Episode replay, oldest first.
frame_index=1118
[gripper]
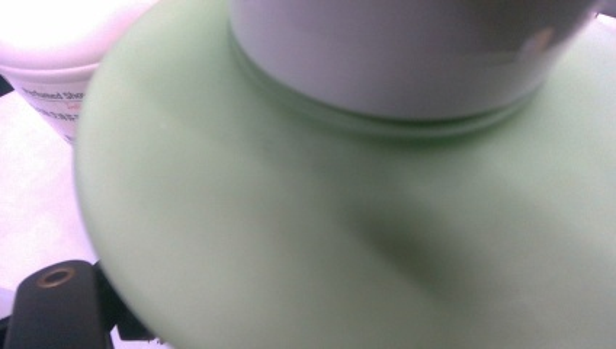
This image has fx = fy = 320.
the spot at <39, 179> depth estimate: 25.5 centimetres
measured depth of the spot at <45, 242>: 22.5 centimetres
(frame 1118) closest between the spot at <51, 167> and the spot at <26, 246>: the spot at <26, 246>
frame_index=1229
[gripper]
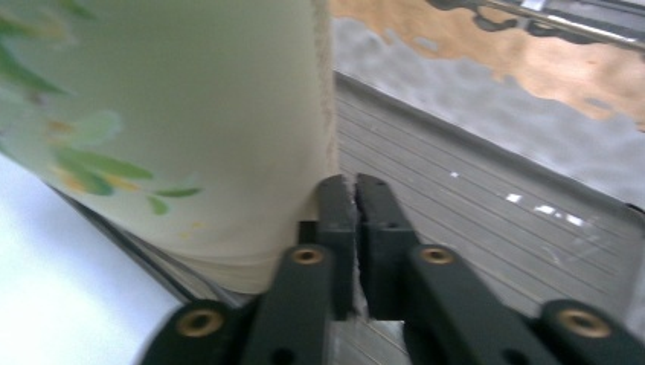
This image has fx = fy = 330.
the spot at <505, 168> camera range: 17.7 centimetres
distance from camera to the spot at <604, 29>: 11.8 centimetres
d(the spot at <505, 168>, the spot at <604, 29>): 7.5 centimetres
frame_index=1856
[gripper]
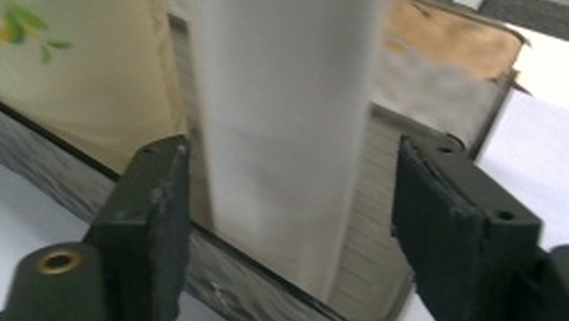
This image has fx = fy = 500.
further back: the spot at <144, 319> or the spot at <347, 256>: the spot at <347, 256>
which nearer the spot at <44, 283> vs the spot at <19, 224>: the spot at <44, 283>
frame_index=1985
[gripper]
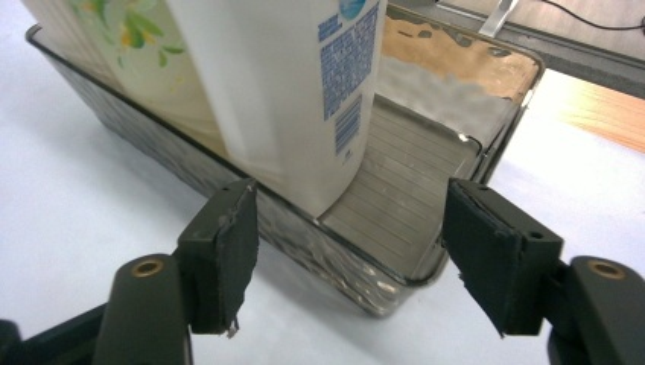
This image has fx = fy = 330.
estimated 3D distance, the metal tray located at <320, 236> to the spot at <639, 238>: 21.1 centimetres
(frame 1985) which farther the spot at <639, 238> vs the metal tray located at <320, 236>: the spot at <639, 238>
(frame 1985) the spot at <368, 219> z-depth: 21.1 centimetres
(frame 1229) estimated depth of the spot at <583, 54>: 12.5 centimetres
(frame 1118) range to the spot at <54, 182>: 25.4 centimetres
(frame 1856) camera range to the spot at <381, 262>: 23.3 centimetres
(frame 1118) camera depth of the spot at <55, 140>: 27.9 centimetres
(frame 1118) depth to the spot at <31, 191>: 24.9 centimetres
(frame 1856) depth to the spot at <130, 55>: 17.6 centimetres
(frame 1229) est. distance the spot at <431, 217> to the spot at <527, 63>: 8.0 centimetres
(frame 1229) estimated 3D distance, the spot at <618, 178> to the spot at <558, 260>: 4.8 centimetres
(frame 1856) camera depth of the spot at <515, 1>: 139.7 centimetres
